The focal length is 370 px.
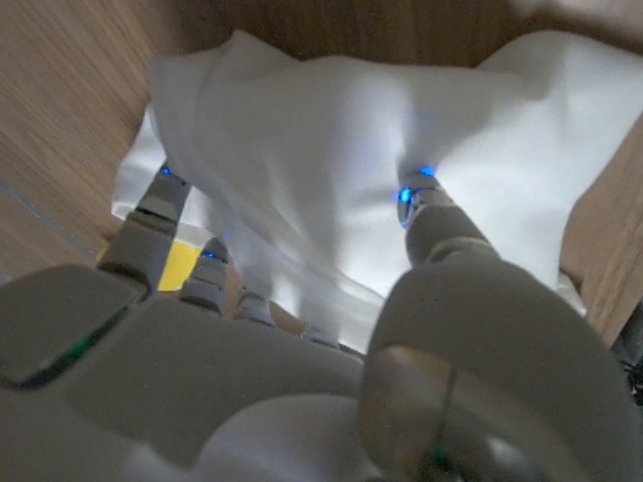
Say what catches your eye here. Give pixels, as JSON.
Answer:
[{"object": "cloth", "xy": [371, 142]}]

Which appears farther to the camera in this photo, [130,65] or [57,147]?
[57,147]

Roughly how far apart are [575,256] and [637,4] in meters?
0.12

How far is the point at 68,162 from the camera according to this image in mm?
265

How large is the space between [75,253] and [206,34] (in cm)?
33.8

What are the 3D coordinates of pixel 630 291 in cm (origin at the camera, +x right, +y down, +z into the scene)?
(16.4, 2.5, 19.2)

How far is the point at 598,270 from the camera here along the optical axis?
7.45 inches

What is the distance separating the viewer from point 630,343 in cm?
127.1

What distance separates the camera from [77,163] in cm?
26.2

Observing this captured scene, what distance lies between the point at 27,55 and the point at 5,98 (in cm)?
5.2

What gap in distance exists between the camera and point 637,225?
16.2 cm

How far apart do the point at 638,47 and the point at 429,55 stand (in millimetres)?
64

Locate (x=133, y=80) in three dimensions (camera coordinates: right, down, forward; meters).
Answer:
(-0.095, -0.075, 0.187)

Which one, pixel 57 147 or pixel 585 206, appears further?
pixel 57 147

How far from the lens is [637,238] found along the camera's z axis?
16.8 centimetres

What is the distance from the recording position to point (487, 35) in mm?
123

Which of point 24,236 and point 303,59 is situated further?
point 24,236

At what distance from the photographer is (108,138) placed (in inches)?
9.07
